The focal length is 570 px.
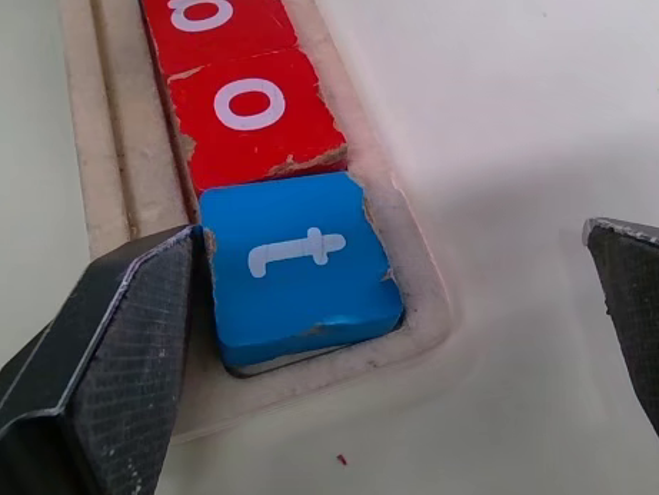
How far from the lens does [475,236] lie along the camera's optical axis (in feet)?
0.362

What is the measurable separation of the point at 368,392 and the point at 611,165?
7.3cm

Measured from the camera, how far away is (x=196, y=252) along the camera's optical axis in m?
0.099

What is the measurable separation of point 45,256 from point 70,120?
0.108 feet

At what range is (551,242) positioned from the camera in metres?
0.110

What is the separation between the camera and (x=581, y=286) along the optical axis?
10.6 cm

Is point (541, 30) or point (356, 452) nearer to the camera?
point (356, 452)

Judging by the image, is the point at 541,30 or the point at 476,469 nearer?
the point at 476,469

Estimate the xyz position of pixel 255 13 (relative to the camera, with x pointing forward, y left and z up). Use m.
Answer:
(0.127, 0.017, 0.054)

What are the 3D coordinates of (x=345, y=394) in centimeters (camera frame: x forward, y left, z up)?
(9.6, -0.3, -2.4)

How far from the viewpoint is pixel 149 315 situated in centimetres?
7.5

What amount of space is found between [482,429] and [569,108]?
76mm

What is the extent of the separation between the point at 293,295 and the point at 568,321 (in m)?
0.051

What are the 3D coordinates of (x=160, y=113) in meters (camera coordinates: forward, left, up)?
(0.120, 0.036, 0.029)

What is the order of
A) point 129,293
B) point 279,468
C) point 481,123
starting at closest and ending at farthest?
point 129,293, point 279,468, point 481,123

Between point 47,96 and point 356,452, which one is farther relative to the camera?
point 47,96

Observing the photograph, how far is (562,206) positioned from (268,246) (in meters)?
0.061

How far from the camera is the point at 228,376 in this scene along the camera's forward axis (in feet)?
0.316

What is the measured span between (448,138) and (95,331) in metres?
0.085

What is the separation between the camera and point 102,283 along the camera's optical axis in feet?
0.234

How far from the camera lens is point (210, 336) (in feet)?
0.323

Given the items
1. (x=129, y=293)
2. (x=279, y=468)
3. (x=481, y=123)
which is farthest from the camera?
(x=481, y=123)

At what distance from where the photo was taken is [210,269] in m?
0.097
